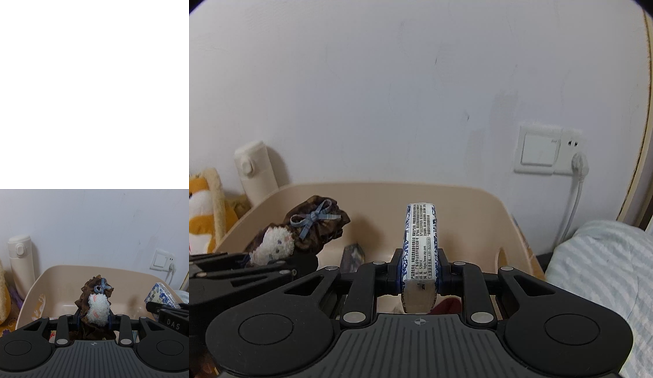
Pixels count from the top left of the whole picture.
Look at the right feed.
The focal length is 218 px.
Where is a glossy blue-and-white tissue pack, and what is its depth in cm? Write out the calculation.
Pixel: (420, 241)
Endpoints: (402, 258), (438, 258)
Size in pixels = 438 - 402 = 36 px
True size ≈ 1.7 cm
Distance = focal length * true size / size in pixels = 218 * 1.7 / 36 = 10.3 cm
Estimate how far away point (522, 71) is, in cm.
26.0
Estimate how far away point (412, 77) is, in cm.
27.1
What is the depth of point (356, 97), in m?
0.283
